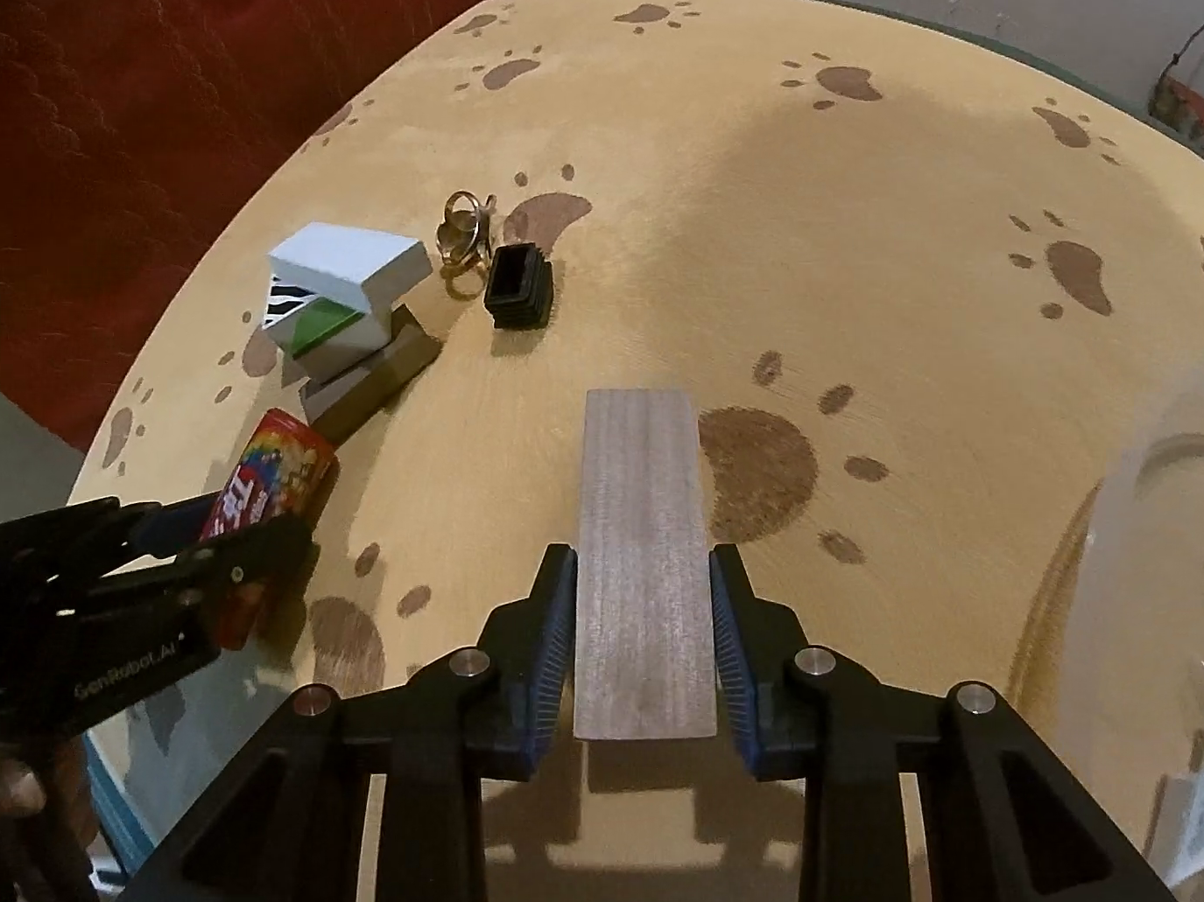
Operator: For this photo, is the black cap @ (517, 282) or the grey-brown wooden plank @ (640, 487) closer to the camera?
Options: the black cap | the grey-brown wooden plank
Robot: the grey-brown wooden plank
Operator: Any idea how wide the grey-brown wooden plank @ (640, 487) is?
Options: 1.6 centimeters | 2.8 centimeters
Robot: 2.8 centimeters
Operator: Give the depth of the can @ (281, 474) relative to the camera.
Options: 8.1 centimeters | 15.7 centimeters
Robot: 15.7 centimeters
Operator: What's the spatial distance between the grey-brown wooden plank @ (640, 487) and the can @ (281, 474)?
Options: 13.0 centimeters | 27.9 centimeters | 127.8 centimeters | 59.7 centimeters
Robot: 13.0 centimeters
